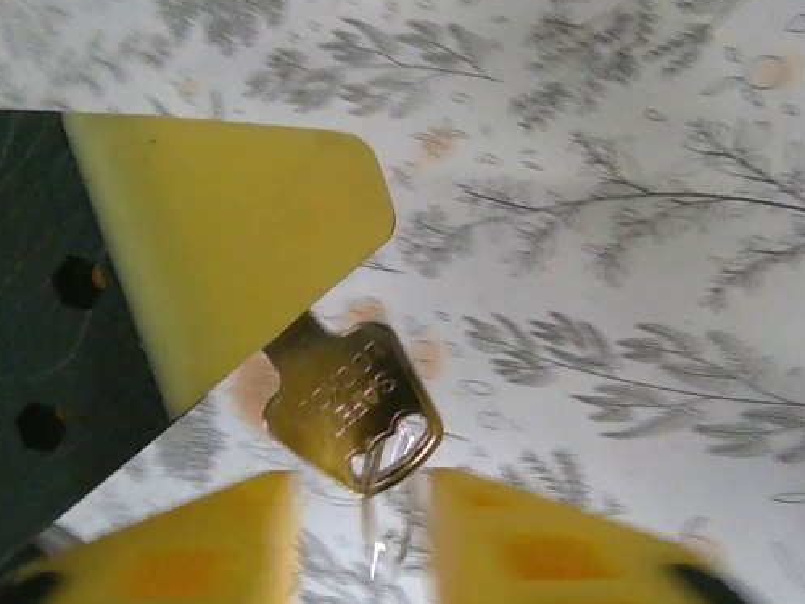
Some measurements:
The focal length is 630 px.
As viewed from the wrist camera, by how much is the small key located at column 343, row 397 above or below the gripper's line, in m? Aligning the fingers with the small key located at column 343, row 397, as seen in the wrist camera, takes a vertical move of 0.015 m up.
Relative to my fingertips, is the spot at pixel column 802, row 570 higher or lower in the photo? The spot at pixel column 802, row 570 is lower in the photo.
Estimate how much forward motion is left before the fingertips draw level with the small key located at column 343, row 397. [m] In the pointing direction, the distance still to close between the jaws and the small key located at column 343, row 397 is 0.006 m.
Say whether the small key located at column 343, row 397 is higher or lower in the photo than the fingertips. In the photo, the small key located at column 343, row 397 appears higher than the fingertips.
